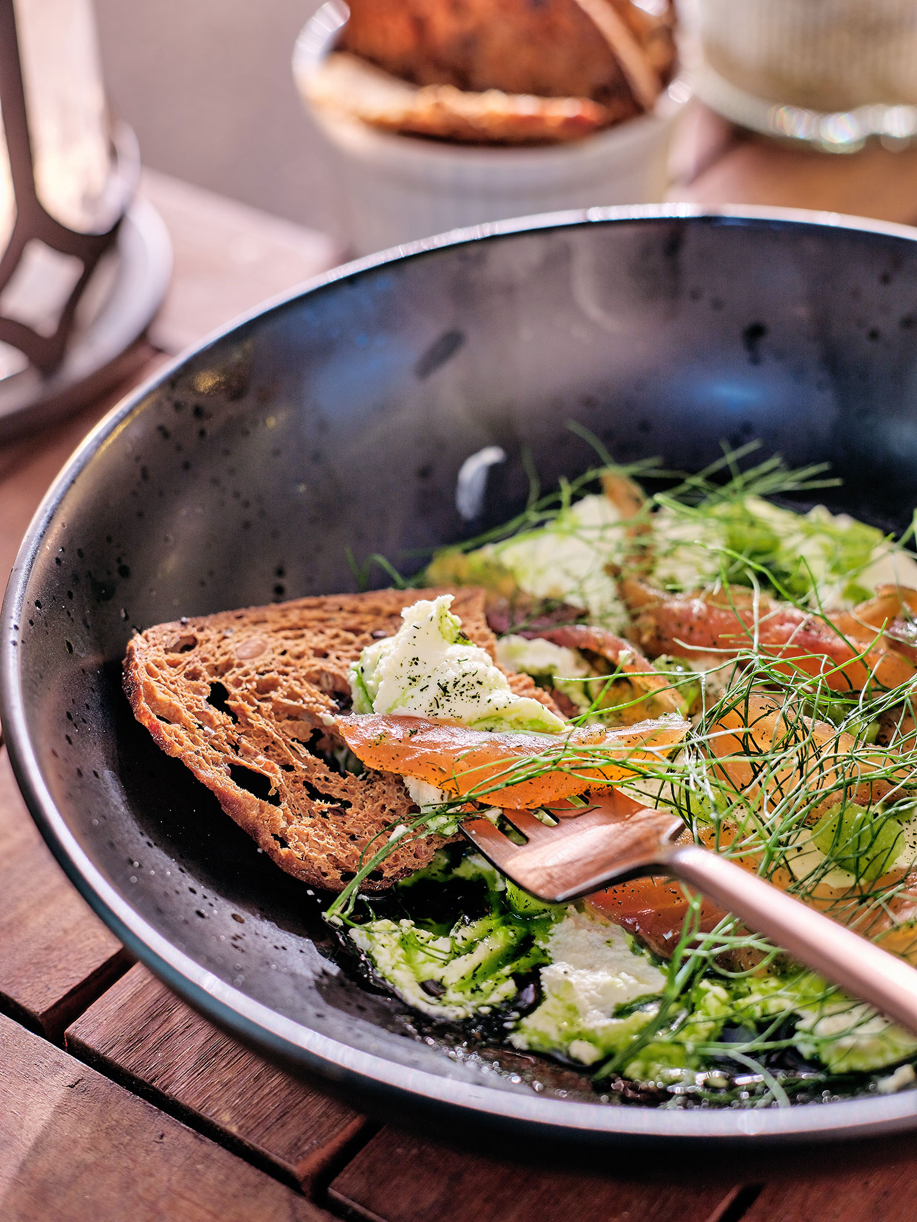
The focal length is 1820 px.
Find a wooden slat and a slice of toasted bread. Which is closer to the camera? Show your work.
Wooden slat: at (213, 1079), depth ≈ 31.0 cm
Slice of toasted bread: at (285, 723), depth ≈ 34.3 cm
Compare the depths: 31.0 < 34.3
Closer to the camera: wooden slat
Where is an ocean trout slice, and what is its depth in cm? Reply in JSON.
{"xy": [508, 755], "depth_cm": 31.9}
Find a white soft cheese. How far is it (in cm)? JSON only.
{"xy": [440, 677], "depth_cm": 32.7}
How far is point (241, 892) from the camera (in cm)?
31.3
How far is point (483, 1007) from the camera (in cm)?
30.4
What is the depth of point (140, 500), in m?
0.349
